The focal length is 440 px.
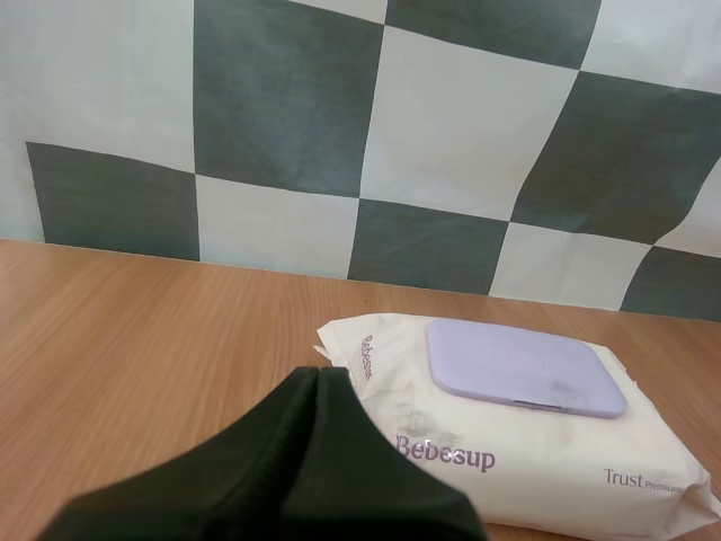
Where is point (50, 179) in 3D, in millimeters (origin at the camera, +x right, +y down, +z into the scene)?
(-300, -85, 408)

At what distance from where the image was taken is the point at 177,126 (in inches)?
15.15

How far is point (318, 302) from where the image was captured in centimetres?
41.9

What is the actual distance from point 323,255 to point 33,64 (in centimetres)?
29.3

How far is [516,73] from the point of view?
34.9 cm

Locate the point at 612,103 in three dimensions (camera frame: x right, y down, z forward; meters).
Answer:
(0.199, -0.136, 0.354)

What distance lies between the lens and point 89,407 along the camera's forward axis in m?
0.274

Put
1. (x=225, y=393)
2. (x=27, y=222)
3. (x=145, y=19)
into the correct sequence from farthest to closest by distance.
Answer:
(x=27, y=222), (x=145, y=19), (x=225, y=393)

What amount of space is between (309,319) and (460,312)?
0.153 metres

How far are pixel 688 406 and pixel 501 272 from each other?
0.198 m

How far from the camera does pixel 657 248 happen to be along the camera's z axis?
451 millimetres

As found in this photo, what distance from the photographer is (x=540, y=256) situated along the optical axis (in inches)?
18.09

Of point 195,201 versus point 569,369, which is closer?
point 569,369

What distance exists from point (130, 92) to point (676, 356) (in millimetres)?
565

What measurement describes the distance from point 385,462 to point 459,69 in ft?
1.158

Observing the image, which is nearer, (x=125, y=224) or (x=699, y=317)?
(x=125, y=224)

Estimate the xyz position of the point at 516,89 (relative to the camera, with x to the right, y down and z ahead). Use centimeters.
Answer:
(12.1, -14.8, 35.7)

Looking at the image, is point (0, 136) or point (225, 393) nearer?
point (225, 393)

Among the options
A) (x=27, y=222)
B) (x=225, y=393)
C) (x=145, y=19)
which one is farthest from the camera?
(x=27, y=222)

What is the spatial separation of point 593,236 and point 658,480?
0.286 metres

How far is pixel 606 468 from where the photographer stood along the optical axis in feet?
0.705

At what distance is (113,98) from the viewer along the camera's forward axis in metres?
0.373

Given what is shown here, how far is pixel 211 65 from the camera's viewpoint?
36.1 cm
